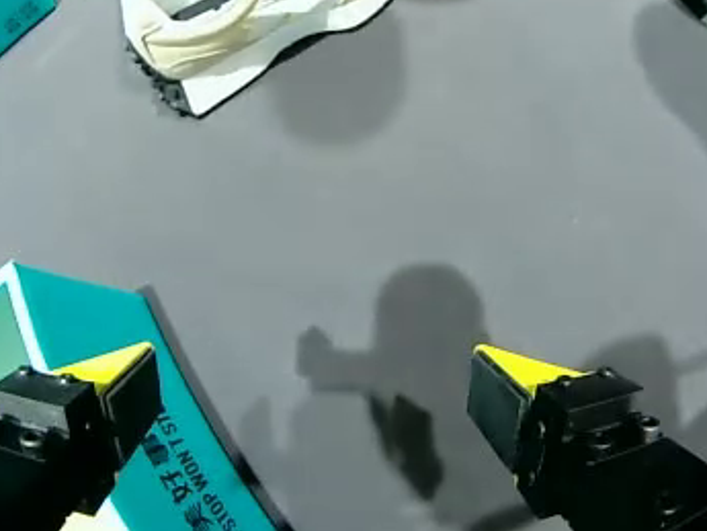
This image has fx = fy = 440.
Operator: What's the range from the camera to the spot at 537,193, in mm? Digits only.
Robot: 301
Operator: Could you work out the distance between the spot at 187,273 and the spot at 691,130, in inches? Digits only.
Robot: 17.9
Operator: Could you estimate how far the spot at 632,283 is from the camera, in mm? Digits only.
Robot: 285
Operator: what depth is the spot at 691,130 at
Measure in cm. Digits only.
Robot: 29.6
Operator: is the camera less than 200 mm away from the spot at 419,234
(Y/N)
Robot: N.
